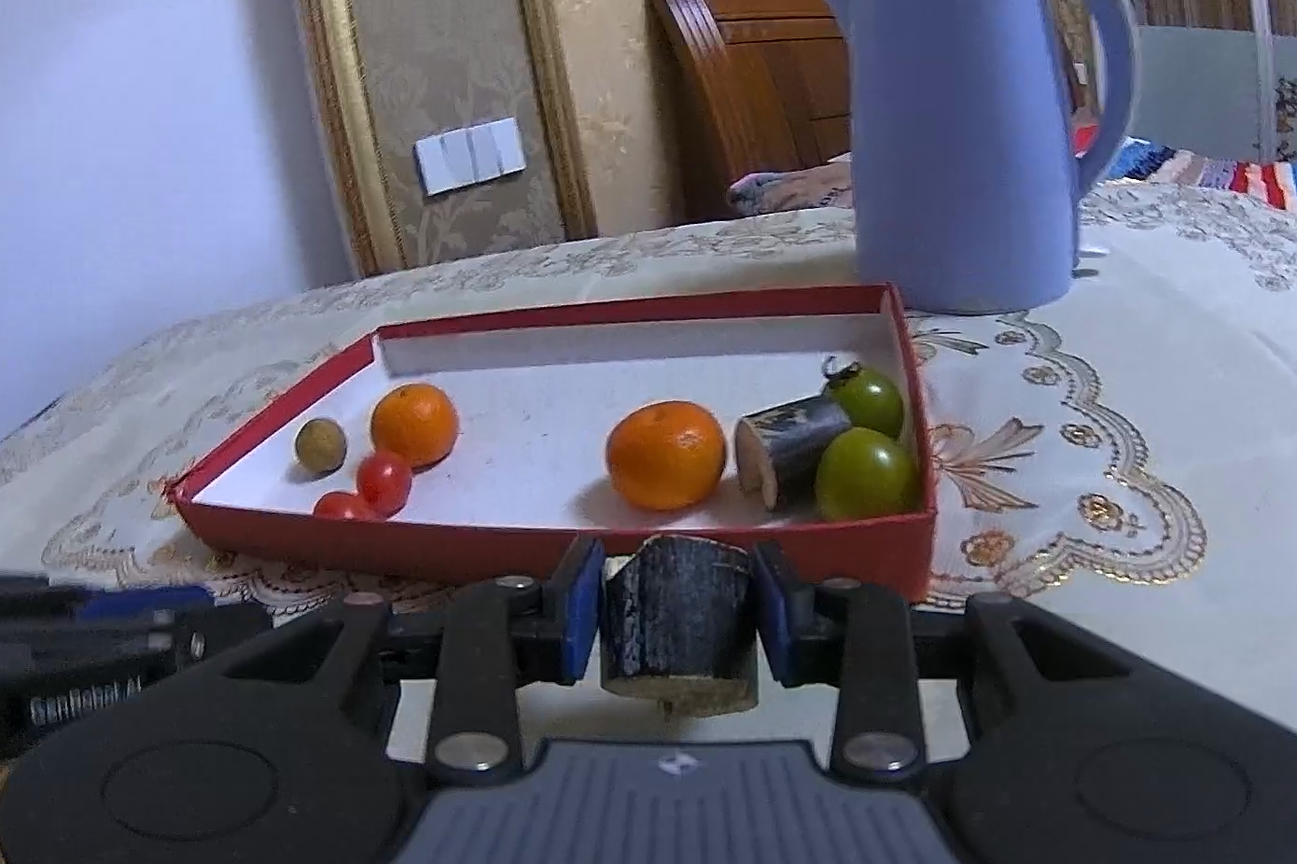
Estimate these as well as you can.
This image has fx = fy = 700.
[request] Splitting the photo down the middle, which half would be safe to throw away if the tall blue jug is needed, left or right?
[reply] left
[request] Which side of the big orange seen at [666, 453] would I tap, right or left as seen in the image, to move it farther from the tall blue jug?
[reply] right
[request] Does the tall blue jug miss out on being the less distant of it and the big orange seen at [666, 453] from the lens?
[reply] yes
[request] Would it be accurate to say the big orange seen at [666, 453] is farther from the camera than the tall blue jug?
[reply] no
